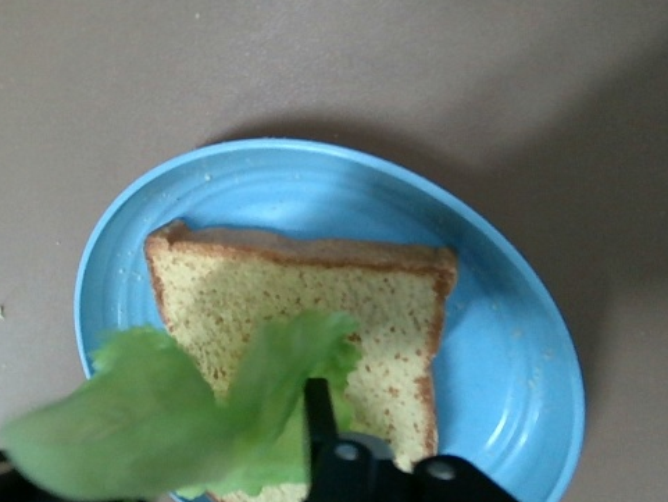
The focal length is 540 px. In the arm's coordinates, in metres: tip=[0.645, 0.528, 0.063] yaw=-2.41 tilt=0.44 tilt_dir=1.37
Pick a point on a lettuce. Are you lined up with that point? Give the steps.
Lettuce: at (143, 433)
Going straight down, the gripper lands at: (240, 409)
Error right in the picture ≈ -0.002 m
Error up in the picture ≈ 0.031 m (measured parallel to the ground, though from here the point appears below the landing spot)
Picture right, in the arm's axes = (cos(yaw), sin(yaw)) = (cos(-2.41), sin(-2.41)) = (-0.744, -0.668)
Picture up, in the arm's axes = (-sin(yaw), cos(yaw)) = (0.668, -0.744)
Move = error right × picture right + error up × picture up = -0.002 × (-0.744, -0.668) + 0.031 × (0.668, -0.744) = (0.022, -0.022) m
Goal = tip + move = (0.645, 0.528) + (0.022, -0.022) = (0.667, 0.506) m
Length of the move = √(0.022² + (-0.022)²) = 0.031 m
Lined up (within 0.02 m)? 0.031 ≥ 0.02, so no
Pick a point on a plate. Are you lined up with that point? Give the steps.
Plate: at (504, 370)
Going straight down, the gripper lands at: (240, 409)
Error right in the picture ≈ 0.077 m
Error up in the picture ≈ -0.005 m (measured parallel to the ground, though from here the point appears above the landing spot)
Picture right, in the arm's axes = (cos(yaw), sin(yaw)) = (cos(-2.41), sin(-2.41)) = (-0.744, -0.668)
Picture up, in the arm's axes = (-sin(yaw), cos(yaw)) = (0.668, -0.744)
Move = error right × picture right + error up × picture up = 0.077 × (-0.744, -0.668) + (-0.005) × (0.668, -0.744) = (-0.061, -0.048) m
Goal = tip + move = (0.645, 0.528) + (-0.061, -0.048) = (0.584, 0.480) m
Length of the move = √((-0.061)² + (-0.048)²) = 0.078 m
Lined up (within 0.02 m)? 0.078 ≥ 0.02, so no
